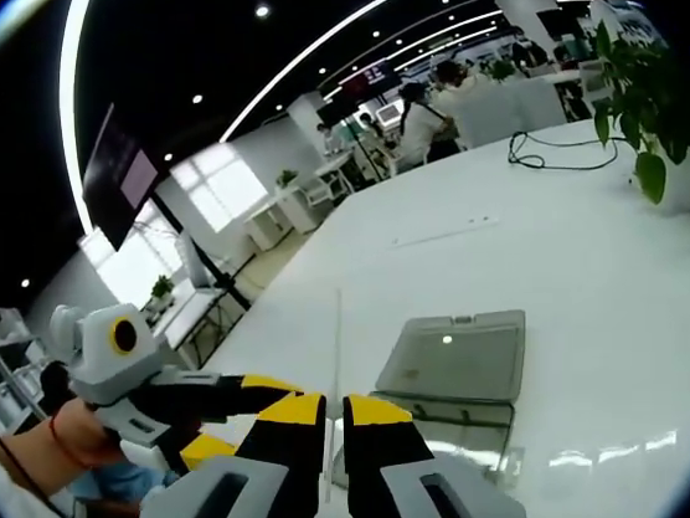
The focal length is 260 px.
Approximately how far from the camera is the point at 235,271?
4934 millimetres

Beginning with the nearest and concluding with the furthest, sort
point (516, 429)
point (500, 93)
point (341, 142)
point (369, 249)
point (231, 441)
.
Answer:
point (516, 429)
point (231, 441)
point (369, 249)
point (500, 93)
point (341, 142)

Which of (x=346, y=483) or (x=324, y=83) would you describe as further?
(x=324, y=83)

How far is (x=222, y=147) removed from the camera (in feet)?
16.69

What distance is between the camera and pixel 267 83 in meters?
3.97

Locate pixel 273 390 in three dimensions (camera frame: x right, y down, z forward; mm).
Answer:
(-50, 91, 162)

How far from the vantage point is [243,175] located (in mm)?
5351

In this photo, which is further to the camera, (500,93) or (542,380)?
(500,93)

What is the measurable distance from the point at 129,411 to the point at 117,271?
5197mm

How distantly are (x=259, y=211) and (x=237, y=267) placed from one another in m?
1.24

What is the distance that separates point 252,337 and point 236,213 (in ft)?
16.52

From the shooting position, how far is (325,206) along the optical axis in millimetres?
4116

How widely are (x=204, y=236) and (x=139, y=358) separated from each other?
5174 millimetres

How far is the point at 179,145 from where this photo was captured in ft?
13.51

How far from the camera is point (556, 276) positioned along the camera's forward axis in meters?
0.28

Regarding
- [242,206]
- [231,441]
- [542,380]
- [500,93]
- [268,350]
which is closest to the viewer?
[542,380]

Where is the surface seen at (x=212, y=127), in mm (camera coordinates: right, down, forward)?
(-2688, -2791, 4473)

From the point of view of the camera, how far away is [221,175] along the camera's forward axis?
5.03m

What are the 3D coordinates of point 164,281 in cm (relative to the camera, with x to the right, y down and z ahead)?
(-222.9, 23.9, 269.4)

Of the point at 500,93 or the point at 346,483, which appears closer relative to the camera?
the point at 346,483

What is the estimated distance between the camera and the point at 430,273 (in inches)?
18.07

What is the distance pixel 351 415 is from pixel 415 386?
0.684 feet

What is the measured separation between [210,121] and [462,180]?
5.23 m
